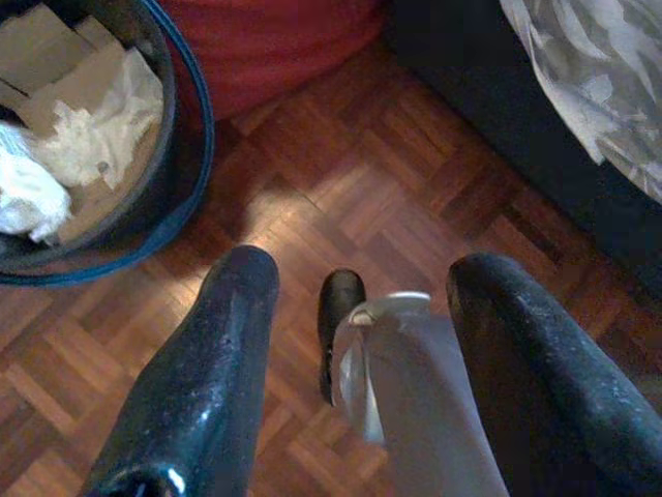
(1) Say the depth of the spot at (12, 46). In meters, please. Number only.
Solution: 0.444
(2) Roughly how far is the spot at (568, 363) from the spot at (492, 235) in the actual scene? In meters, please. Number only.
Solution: 0.629
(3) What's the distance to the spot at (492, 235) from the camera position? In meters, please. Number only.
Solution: 0.649
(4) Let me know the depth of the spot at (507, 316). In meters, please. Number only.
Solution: 0.073
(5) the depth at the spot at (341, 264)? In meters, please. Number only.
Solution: 0.637
